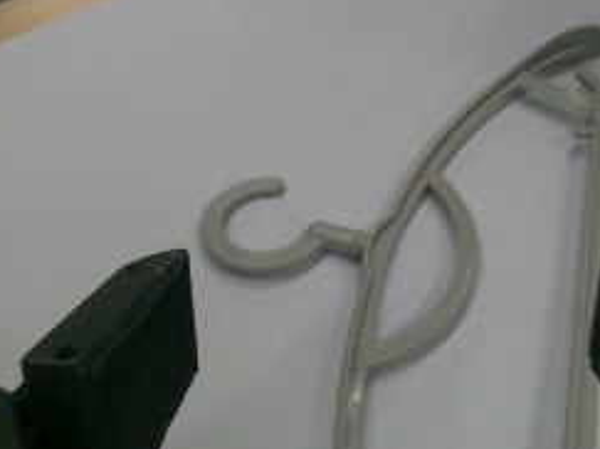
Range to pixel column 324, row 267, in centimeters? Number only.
25.1
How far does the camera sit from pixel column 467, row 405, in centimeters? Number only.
20.3
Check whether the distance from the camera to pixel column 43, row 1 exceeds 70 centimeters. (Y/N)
N.
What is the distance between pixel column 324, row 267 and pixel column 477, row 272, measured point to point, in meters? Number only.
0.072
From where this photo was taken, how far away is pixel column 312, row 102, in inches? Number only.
13.1
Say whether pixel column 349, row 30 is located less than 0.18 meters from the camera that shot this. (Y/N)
N.
